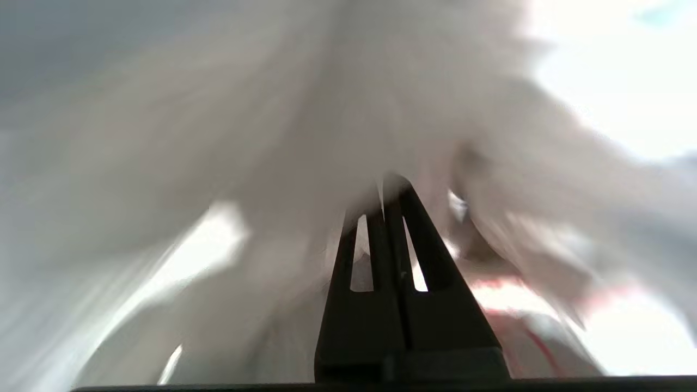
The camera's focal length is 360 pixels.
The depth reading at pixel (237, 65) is 14.6 cm.
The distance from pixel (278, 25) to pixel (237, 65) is 2.4 cm.
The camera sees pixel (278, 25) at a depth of 14.7 cm.
